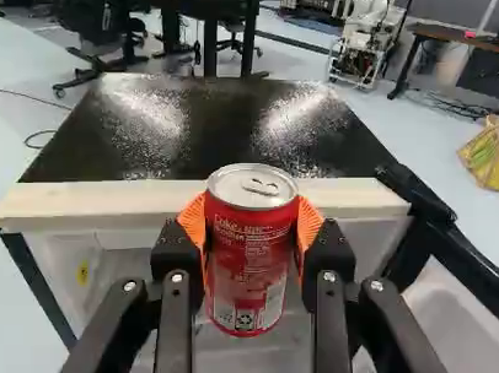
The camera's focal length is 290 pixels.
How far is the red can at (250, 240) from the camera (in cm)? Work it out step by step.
True size ≈ 11.4 cm
Edge pixels: (250, 163), (250, 336)
Size in pixels = 336 − 163 = 173 px
Distance = focal length × true size / size in pixels = 290 × 11.4 / 173 = 19.1 cm
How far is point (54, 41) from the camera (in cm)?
323.4
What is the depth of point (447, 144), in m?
2.221
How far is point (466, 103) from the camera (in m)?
2.940
